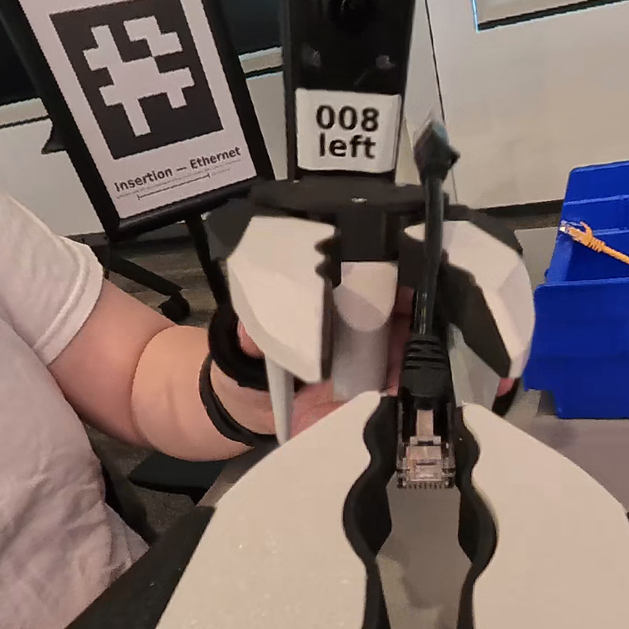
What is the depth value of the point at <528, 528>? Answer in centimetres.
8.1 cm
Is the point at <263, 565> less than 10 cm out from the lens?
yep
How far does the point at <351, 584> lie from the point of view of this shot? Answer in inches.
2.9 in
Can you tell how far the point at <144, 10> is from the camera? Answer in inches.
34.4 in
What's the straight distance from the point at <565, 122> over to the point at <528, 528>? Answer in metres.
2.884 m
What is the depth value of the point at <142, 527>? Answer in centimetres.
79.0 cm
